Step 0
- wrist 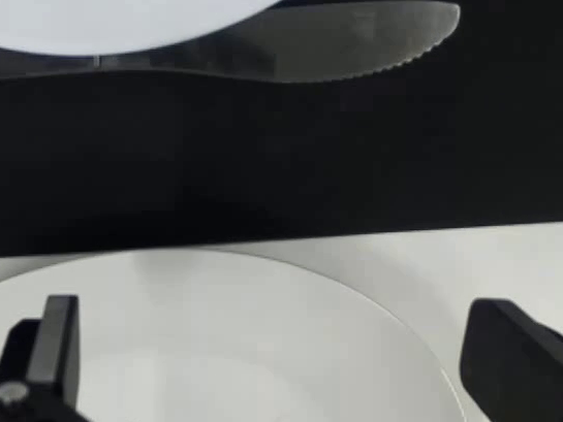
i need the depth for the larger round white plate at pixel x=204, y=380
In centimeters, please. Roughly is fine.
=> Roughly 24 cm
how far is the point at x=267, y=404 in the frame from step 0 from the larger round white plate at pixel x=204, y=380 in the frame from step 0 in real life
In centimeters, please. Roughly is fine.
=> Roughly 3 cm
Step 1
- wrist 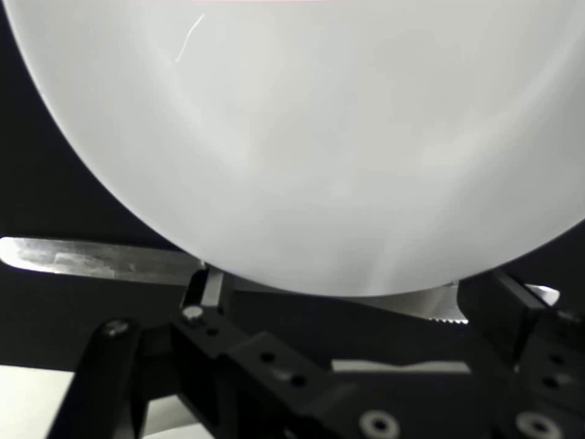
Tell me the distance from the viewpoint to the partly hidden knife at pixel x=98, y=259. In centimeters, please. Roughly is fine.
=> Roughly 15 cm
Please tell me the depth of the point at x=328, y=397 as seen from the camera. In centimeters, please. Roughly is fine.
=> Roughly 8 cm
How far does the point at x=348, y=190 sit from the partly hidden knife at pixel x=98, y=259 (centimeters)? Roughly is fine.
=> Roughly 10 cm
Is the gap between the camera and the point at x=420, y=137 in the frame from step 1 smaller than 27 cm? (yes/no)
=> Yes
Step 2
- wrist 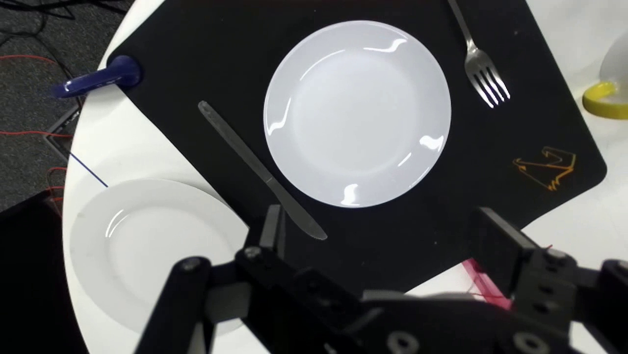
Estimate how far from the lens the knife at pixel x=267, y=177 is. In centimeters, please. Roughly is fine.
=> Roughly 39 cm
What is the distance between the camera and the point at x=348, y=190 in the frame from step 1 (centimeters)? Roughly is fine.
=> Roughly 14 cm
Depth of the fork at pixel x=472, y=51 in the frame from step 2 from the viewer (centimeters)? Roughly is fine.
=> Roughly 33 cm
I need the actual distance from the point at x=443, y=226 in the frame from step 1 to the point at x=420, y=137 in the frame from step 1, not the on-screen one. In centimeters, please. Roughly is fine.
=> Roughly 3 cm
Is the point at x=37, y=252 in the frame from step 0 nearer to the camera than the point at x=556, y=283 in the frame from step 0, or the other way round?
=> The point at x=37, y=252 in the frame from step 0
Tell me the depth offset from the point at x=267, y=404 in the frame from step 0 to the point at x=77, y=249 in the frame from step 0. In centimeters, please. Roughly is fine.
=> Roughly -4 cm
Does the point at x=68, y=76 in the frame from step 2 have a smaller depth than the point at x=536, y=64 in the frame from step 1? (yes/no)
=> No
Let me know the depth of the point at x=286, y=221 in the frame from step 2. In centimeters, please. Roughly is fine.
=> Roughly 41 cm
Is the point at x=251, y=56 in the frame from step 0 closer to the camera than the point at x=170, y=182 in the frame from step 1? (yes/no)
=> No
